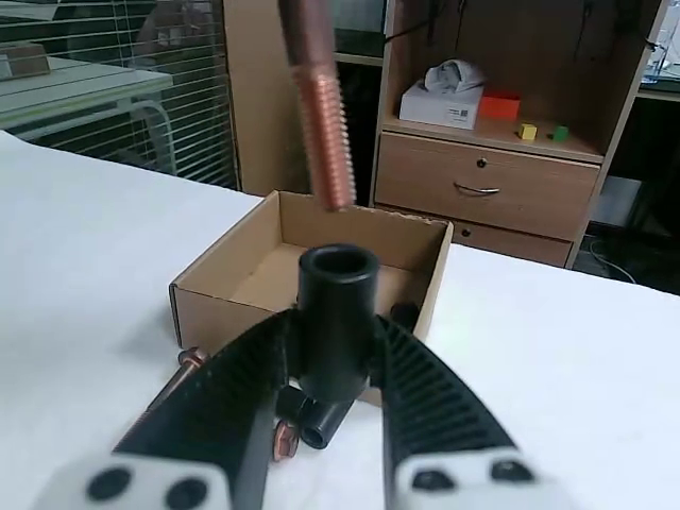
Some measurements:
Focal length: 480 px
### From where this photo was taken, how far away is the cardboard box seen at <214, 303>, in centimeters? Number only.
28.2

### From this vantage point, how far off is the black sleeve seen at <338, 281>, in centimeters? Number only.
10.7

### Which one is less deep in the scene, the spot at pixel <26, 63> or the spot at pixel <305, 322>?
spot at pixel <305, 322>

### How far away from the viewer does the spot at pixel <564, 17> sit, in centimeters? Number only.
113.9

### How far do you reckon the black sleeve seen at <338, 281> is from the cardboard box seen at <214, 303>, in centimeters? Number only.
19.2

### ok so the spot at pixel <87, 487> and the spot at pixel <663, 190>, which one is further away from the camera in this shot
spot at pixel <663, 190>

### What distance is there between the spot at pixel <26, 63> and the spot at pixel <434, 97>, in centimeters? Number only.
87.4

